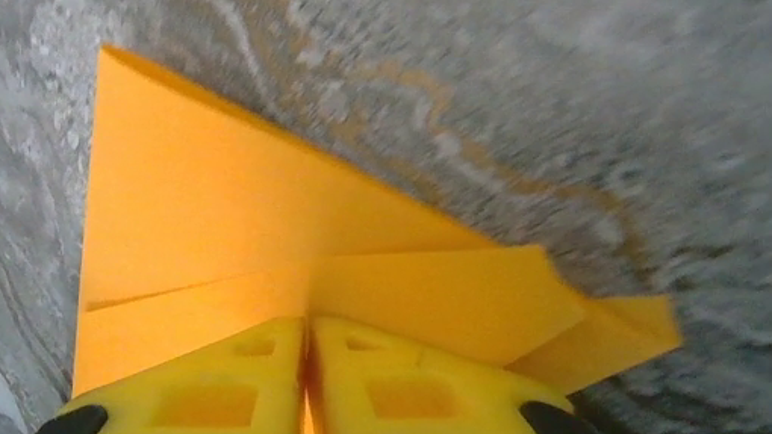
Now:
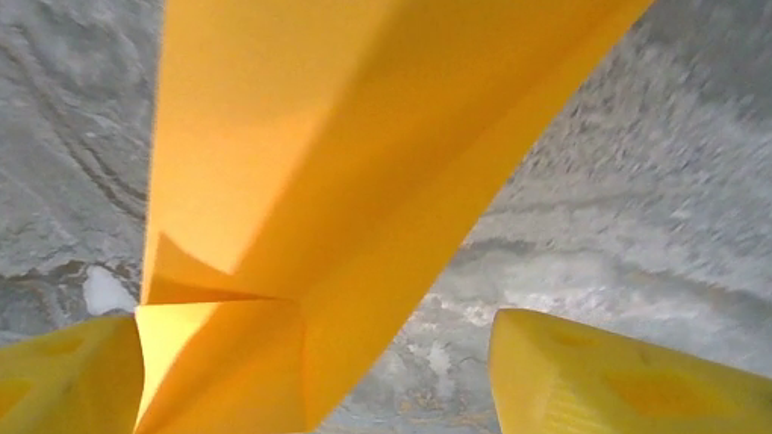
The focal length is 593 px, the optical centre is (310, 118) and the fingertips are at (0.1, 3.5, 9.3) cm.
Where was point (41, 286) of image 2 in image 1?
out of view
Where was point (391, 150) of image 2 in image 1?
out of view
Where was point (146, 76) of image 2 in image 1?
[60, 238]
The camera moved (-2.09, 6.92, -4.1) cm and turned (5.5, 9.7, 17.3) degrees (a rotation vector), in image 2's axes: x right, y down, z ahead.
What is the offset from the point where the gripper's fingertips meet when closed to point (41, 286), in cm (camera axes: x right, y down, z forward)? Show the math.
Match in image 1: out of view, so can't triangulate
Estimated depth ≈ 19.8 cm
Right of the camera = (x − centre x) × depth ÷ focal length = (41 − 310) × 19.8 ÷ 593 = -9.0 cm
Down from the camera = (y − centre y) × depth ÷ focal length = (286 − 118) × 19.8 ÷ 593 = 5.6 cm
From the fingertips = (right, down, depth) − fingertips = (-9.0, 5.6, 19.8) − (0.1, 3.5, 9.3) = (-9.1, 2.1, 10.5) cm
Between the fingers? no
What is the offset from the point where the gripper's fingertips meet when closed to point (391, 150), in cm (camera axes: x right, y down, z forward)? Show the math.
Match in image 1: out of view, so can't triangulate
Estimated depth ≈ 13.4 cm
Right of the camera = (x − centre x) × depth ÷ focal length = (391 − 310) × 13.4 ÷ 593 = 1.8 cm
Down from the camera = (y − centre y) × depth ÷ focal length = (150 − 118) × 13.4 ÷ 593 = 0.7 cm
From the fingertips = (right, down, depth) − fingertips = (1.8, 0.7, 13.4) − (0.1, 3.5, 9.3) = (1.7, -2.8, 4.1) cm
Between the fingers? no
